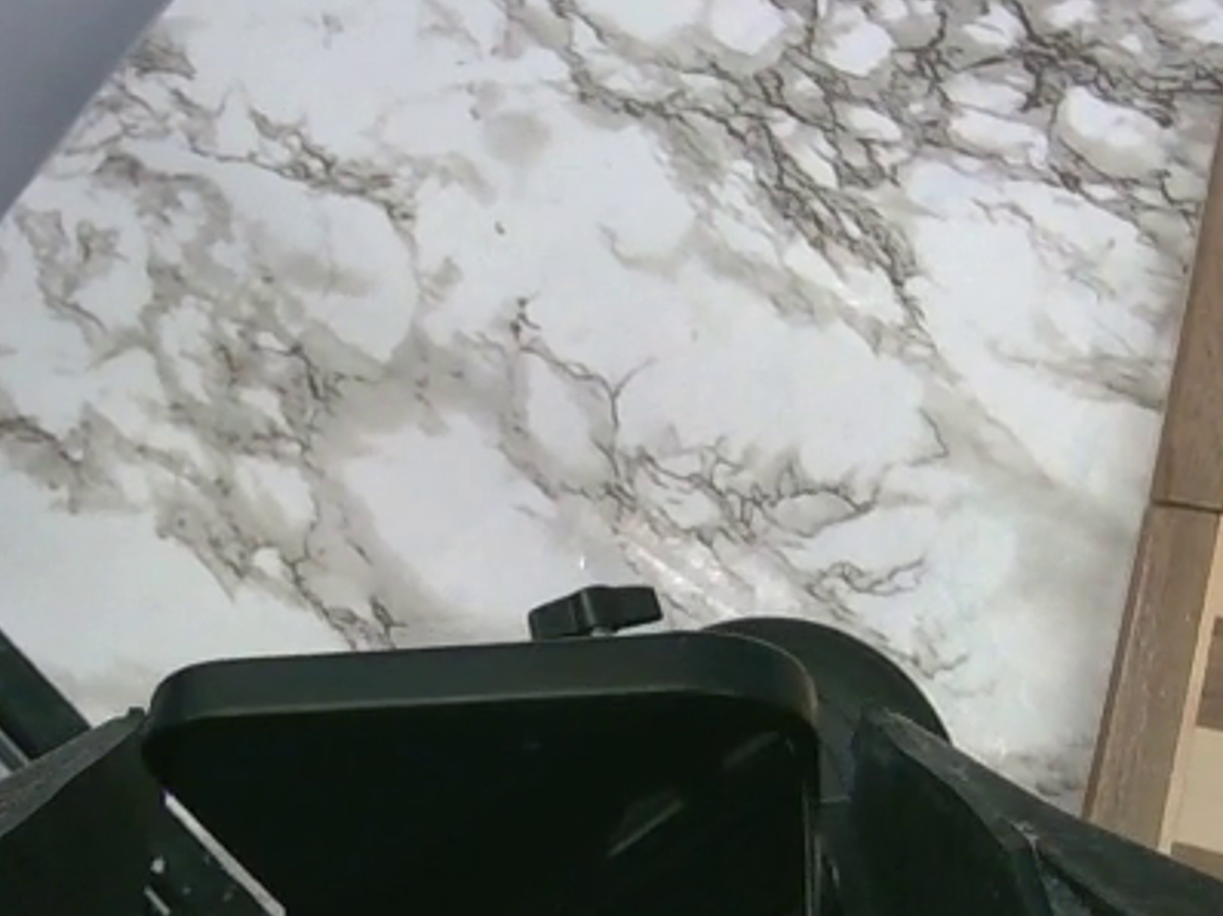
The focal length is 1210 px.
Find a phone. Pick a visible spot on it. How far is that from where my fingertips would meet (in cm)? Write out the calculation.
Where the fingertips would meet: pixel (502, 751), depth ≈ 14.9 cm
Phone: pixel (514, 846), depth ≈ 15.8 cm
Forward = object depth - fingertip depth = 15.8 - 14.9 = 0.9 cm
Right of the fingertips ≈ 0.1 cm
Down from the fingertips ≈ 1.4 cm
Distance = sqrt(forward^2 + right^2 + down^2) = sqrt(0.9^2 + 0.1^2 + 1.4^2) = 1.7 cm
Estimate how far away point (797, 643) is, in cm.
35.7
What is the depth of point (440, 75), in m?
0.475
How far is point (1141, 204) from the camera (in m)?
0.371
